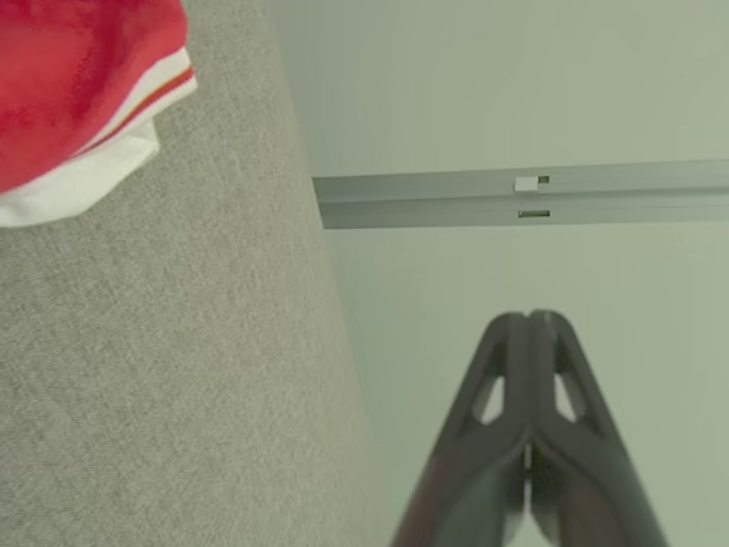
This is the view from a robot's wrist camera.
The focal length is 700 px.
The z-distance from the camera to the spot at pixel column 166, row 20 is 16.7 centimetres.
The actual distance between the spot at pixel column 63, row 237 and the spot at pixel column 22, row 51 is close to 7.6 centimetres.
In camera coordinates, the spot at pixel column 320, row 330 has a depth of 40.7 centimetres.
The spot at pixel column 351, row 67 appears at a camera distance of 68.3 centimetres.
The Euclidean distance from the spot at pixel column 351, row 67 to the spot at pixel column 166, row 20 measures 53.5 centimetres.
Measured from the camera, the spot at pixel column 176, row 81 is 18.4 centimetres away.
Measured from the camera, the farther of the spot at pixel column 637, row 320 and the spot at pixel column 22, row 51 is the spot at pixel column 637, row 320.
